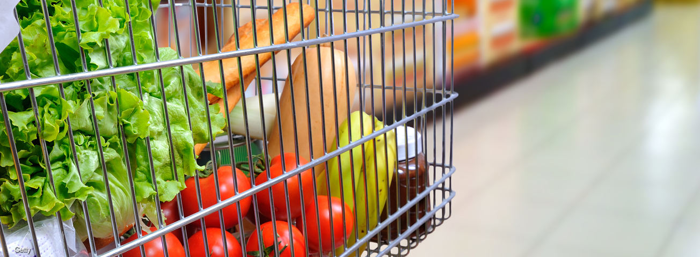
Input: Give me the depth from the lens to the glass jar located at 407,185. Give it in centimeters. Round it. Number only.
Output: 98
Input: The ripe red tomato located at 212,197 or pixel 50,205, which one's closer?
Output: pixel 50,205
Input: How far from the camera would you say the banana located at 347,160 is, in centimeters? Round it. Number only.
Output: 96
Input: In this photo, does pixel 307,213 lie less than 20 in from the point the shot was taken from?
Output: No.
